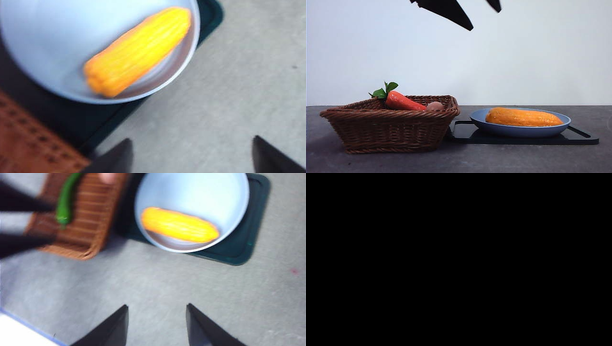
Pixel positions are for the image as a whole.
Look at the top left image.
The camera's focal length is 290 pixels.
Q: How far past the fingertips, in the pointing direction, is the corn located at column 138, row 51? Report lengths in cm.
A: 17.7 centimeters
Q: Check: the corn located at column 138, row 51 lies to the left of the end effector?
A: yes
